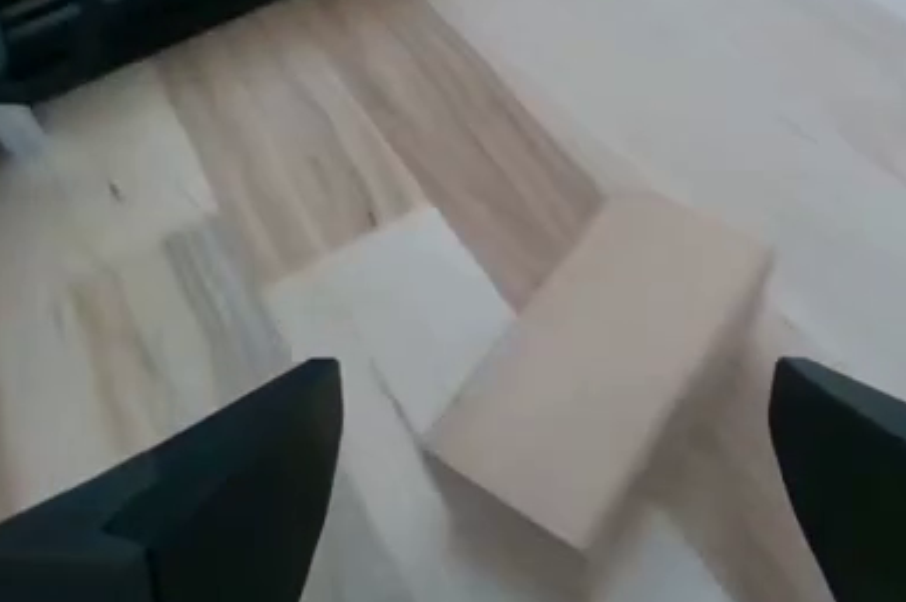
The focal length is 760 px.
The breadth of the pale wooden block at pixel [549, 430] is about 3 cm.
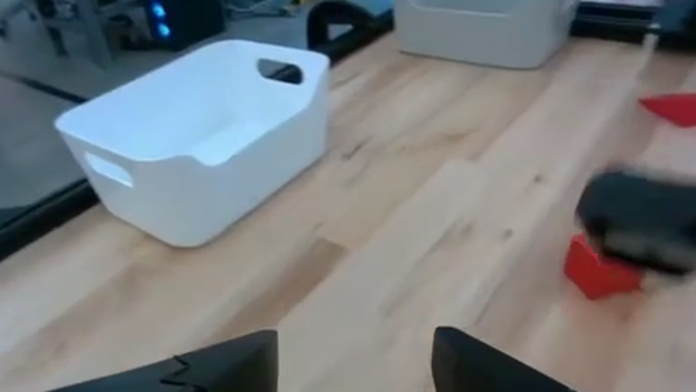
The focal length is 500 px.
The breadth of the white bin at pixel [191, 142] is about 21 cm.
